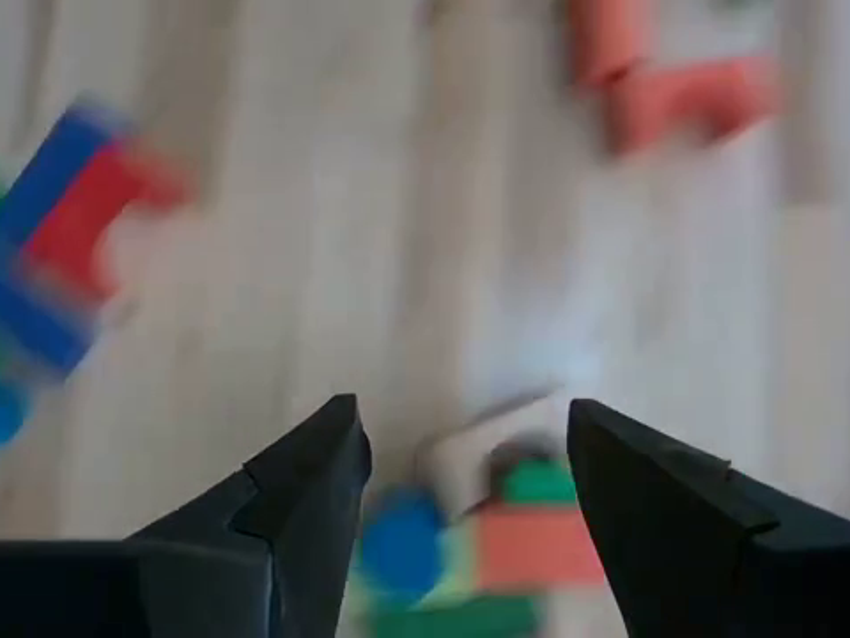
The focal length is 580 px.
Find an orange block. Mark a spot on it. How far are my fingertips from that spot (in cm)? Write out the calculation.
Where the fingertips would meet: pixel (471, 422), depth ~ 10.9 cm
Orange block: pixel (537, 555), depth ~ 22.4 cm
Ahead = object depth - fingertip depth = 22.4 - 10.9 = 11.5 cm
Right of the fingertips ~ 3.7 cm
Down from the fingertips ~ 7.2 cm
Straight-line distance = sqrt(ahead**2 + right**2 + down**2) = sqrt(11.5**2 + 3.7**2 + 7.2**2) = 14.1 cm
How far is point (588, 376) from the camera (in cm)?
26.4
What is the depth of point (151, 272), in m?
0.27
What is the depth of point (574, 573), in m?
0.22
